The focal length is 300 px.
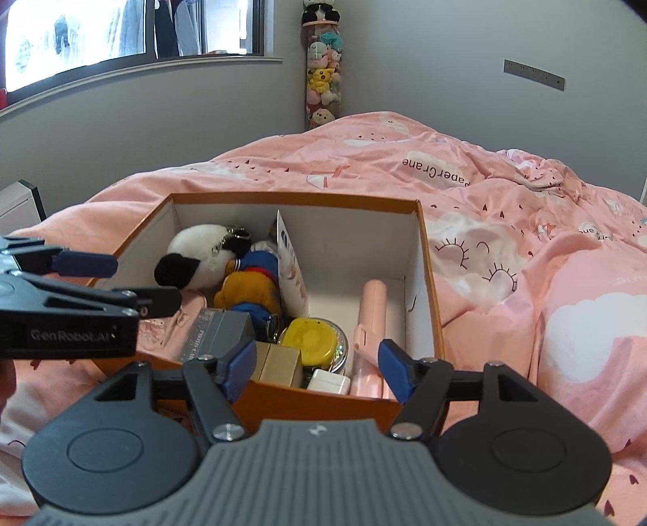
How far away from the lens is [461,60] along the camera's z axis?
4.742 feet

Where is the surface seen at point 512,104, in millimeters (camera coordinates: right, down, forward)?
(1232, -1066, 1406)

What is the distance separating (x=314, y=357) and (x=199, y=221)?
0.733ft

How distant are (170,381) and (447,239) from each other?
41.2 centimetres

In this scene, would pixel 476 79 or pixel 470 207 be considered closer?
pixel 470 207

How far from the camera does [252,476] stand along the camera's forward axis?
0.143 ft

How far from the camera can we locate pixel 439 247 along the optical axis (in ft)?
1.329

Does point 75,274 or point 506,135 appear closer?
point 75,274

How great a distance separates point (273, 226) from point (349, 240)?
8.9cm

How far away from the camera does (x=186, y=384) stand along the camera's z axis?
77 millimetres

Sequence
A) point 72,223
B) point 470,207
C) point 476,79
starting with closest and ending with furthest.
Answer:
point 72,223 < point 470,207 < point 476,79

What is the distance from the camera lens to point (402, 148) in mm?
703

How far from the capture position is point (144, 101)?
1.140 meters

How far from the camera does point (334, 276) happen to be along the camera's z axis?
37.8 centimetres

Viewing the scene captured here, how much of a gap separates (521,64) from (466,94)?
1.534 feet

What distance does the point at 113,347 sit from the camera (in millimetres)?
99

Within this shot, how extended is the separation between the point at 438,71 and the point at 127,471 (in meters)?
2.224

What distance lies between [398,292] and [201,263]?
224 mm

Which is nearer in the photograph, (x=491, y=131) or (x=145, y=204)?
(x=145, y=204)

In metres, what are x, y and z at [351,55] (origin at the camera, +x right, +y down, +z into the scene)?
(0.245, -1.621, 1.824)

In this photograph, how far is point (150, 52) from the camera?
1088 mm

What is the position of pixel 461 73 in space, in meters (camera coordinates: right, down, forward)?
(0.929, -1.303, 1.494)

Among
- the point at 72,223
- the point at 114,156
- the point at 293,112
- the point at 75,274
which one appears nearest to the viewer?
the point at 75,274
